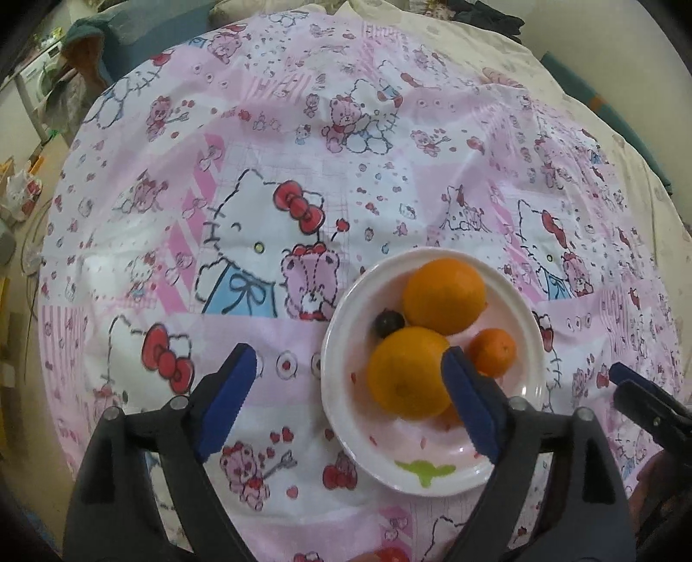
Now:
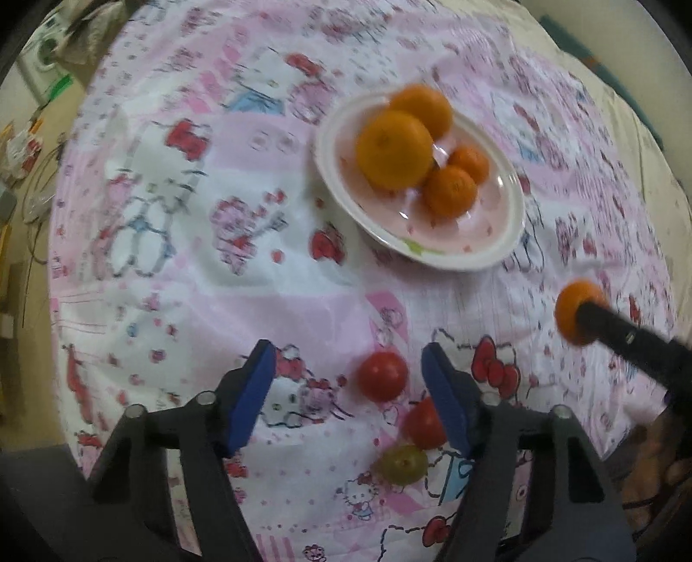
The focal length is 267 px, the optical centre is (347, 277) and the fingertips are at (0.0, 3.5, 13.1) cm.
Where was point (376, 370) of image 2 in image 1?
out of view
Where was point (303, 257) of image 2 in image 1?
[317, 489]
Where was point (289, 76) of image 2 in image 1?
[281, 232]
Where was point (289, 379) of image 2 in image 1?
out of view
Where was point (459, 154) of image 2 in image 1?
[485, 346]
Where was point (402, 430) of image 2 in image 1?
out of view
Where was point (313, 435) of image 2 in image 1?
out of view
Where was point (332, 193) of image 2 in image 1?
[338, 437]
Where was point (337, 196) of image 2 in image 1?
[344, 439]
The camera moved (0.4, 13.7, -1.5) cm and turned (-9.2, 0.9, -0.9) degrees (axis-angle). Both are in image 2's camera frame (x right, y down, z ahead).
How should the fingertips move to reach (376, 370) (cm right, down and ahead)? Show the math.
Match in image 1: out of view, so can't triangulate
Depth ≈ 15.2 cm
Right of the camera ≈ 1.7 cm
Down from the camera ≈ 5.5 cm
From the fingertips = (right, down, depth) - fingertips = (1.7, 5.5, 15.2) - (0.0, 3.5, 13.1) = (1.7, 2.0, 2.1) cm
If I closed now, would that point be between the fingertips? no
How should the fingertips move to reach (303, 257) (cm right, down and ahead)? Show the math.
Match in image 1: (317, 489)
Lens distortion: too large to triangulate
Depth ≈ 17.7 cm
Right of the camera = (x - centre x) × depth / focal length = (303 - 347) × 17.7 / 267 = -2.9 cm
Down from the camera = (y - centre y) × depth / focal length = (257 - 277) × 17.7 / 267 = -1.3 cm
From the fingertips = (right, down, depth) - fingertips = (-2.9, -1.3, 17.7) - (0.0, 3.5, 13.1) = (-2.9, -4.8, 4.6) cm
If I closed now, would that point be between the fingertips? no
